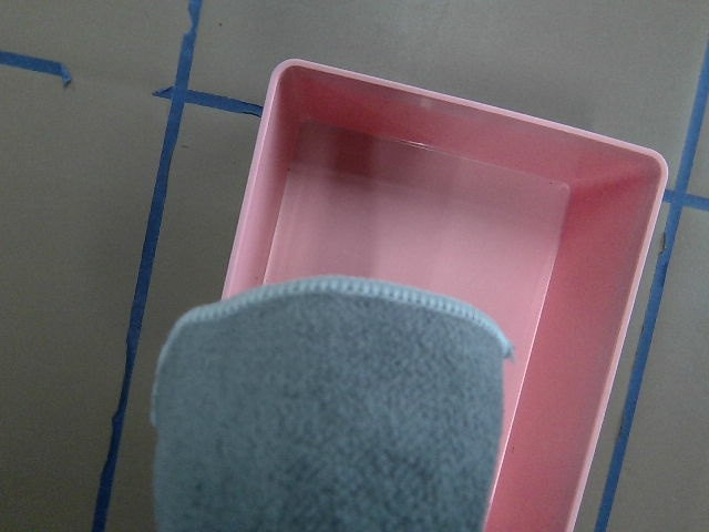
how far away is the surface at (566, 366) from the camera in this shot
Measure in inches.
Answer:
14.3
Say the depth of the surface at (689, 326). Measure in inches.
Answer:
16.7
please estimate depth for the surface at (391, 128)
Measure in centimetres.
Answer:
37.5
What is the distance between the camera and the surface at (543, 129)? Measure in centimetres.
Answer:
31.4
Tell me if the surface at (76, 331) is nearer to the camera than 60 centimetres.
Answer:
Yep.
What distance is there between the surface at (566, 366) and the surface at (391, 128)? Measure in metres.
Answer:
0.212
